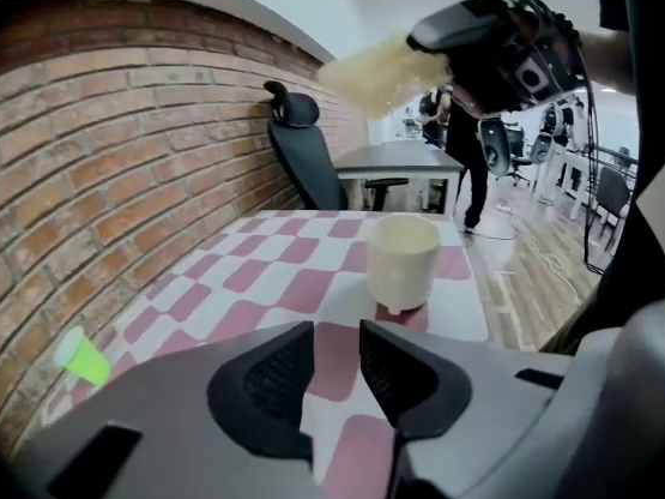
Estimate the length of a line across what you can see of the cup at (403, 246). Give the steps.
Actual size ≈ 11.6 cm
Edge pixels: (402, 213), (405, 309)
Apparent size = √((405 - 402)² + (309 - 213)²) = 96 px
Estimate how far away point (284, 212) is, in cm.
54.3
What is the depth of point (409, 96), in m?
0.107
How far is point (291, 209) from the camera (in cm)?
83.9
